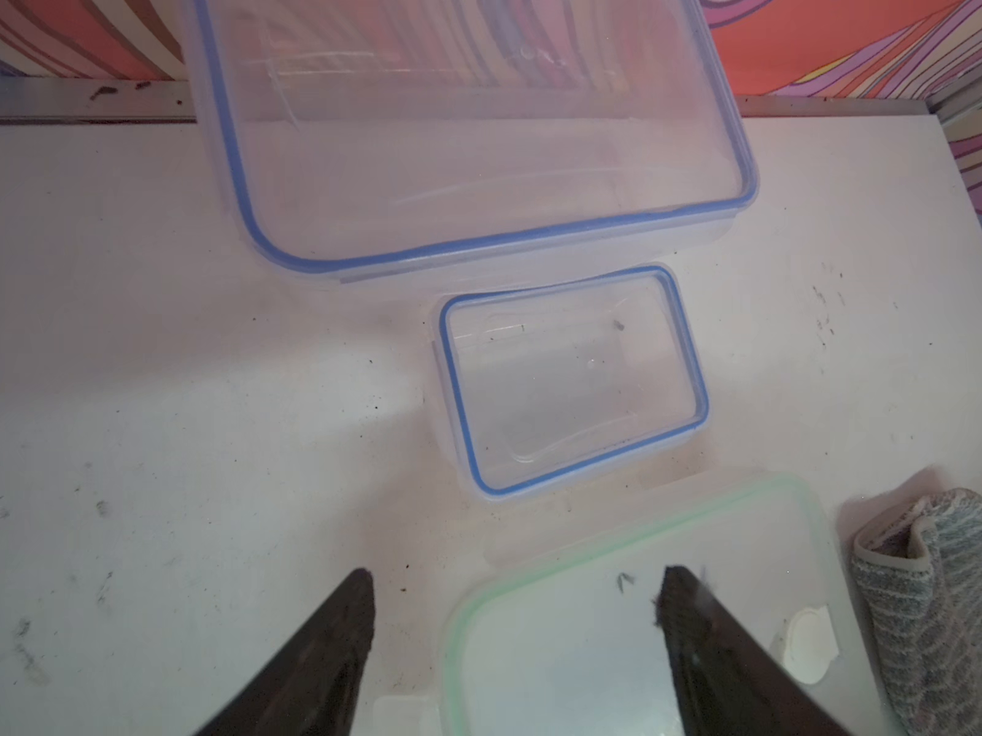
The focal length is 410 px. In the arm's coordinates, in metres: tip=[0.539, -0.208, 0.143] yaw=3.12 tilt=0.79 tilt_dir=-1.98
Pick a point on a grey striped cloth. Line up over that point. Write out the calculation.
Grey striped cloth: pixel (963, 686)
Spot straight below the gripper: (431, 531)
Offset right in the picture ≈ 0.389 m
Offset up in the picture ≈ -0.116 m
Picture right, in the arm's axes = (cos(yaw), sin(yaw)) = (cos(3.12), sin(3.12)) = (-1.000, 0.022)
Picture up, in the arm's axes = (-sin(yaw), cos(yaw)) = (-0.022, -1.000)
Move = offset right × picture right + offset up × picture up = 0.389 × (-1.000, 0.022) + (-0.116) × (-0.022, -1.000) = (-0.386, 0.125) m
New position = tip + move = (0.539, -0.208) + (-0.386, 0.125) = (0.153, -0.083) m
Distance to move = √((-0.386)² + 0.125²) = 0.406 m
Lined up to begin with (within 0.02 m)? 0.406 ≥ 0.02, so no
